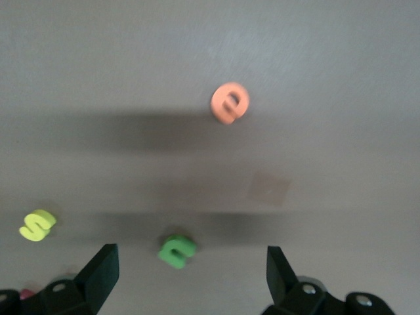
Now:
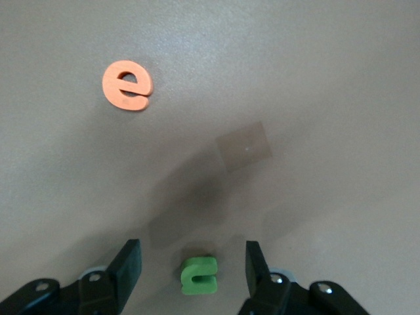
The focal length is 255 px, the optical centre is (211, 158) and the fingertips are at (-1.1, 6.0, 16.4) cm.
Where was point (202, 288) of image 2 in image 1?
[173, 260]
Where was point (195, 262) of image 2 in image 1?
[181, 240]
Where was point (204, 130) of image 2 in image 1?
[253, 161]
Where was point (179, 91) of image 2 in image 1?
[257, 127]
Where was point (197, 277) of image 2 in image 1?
[175, 250]
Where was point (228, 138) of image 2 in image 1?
[263, 177]
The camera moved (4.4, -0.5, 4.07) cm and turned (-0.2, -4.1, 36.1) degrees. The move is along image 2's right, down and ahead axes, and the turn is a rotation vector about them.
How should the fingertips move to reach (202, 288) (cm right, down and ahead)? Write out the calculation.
Match in image 1: (173, 260)
Lens distortion: small
With the camera's turn undone = (173, 260) rotated by (0.2, 4.1, -36.1) degrees = (257, 256)
Disparity in x = 257 − 202 = 55 px
Pixels from centre = 257 − 211 = 46 px
Depth = (focal length × move right − pixels from centre × move ahead) ÷ disparity = (255 × 4.4 − 46 × 4.07) ÷ 55 = (1122 − 187.22) ÷ 55 = 934.78 ÷ 55 = 17.0 cm
Right of the camera = (x − centre x) × depth ÷ focal length = (202 − 211) × 17.0 ÷ 255 = -0.6 cm
Down from the camera = (y − centre y) × depth ÷ focal length = (288 − 158) × 17.0 ÷ 255 = 8.7 cm
Offset = (right, down, depth) − fingertips = (-0.6, 8.7, 17.0) − (-1.1, 6.0, 16.4) = (0.5, 2.7, 0.6) cm
Between the fingers? no
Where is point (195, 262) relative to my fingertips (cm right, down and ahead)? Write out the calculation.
Match in image 1: (181, 240)
Lens distortion: small
With the camera's turn undone = (181, 240) rotated by (0.2, 4.1, -36.1) degrees = (252, 236)
Disparity in x = 252 − 195 = 57 px
Pixels from centre = 252 − 211 = 41 px
Depth = (focal length × move right − pixels from centre × move ahead) ÷ disparity = (255 × 4.4 − 41 × 4.07) ÷ 57 = (1122 − 166.87) ÷ 57 = 955.13 ÷ 57 = 16.8 cm
Right of the camera = (x − centre x) × depth ÷ focal length = (195 − 211) × 16.8 ÷ 255 = -1.1 cm
Down from the camera = (y − centre y) × depth ÷ focal length = (262 − 158) × 16.8 ÷ 255 = 6.9 cm
Offset = (right, down, depth) − fingertips = (-1.1, 6.9, 16.8) − (-1.1, 6.0, 16.4) = (0.0, 0.9, 0.4) cm
Between the fingers? yes
